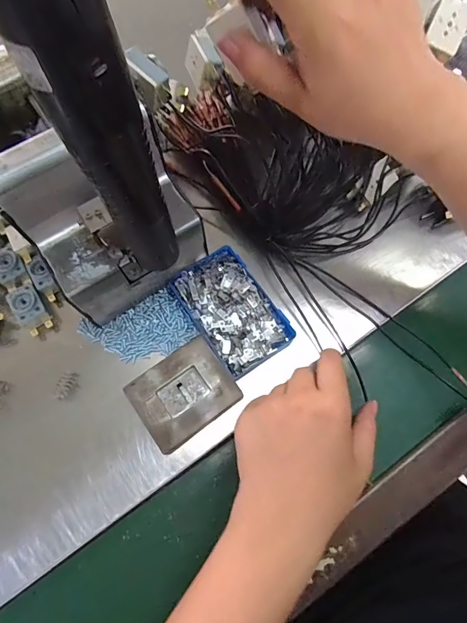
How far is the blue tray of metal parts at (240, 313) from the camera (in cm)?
35.6
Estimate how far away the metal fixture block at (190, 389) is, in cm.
32.5
